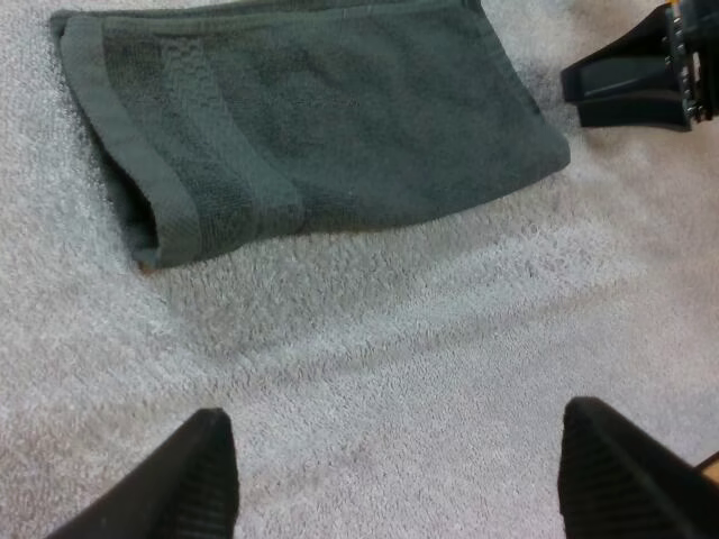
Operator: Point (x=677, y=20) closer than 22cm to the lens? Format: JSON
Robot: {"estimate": false}
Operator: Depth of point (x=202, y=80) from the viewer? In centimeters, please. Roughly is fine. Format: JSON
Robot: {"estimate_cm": 35}
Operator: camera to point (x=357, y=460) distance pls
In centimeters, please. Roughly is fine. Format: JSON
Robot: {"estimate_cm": 33}
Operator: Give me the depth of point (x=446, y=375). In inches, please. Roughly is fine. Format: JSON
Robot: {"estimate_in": 15}
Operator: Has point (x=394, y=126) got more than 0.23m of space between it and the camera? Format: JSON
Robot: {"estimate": true}
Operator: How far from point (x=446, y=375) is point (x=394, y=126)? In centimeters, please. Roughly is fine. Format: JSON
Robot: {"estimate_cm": 15}
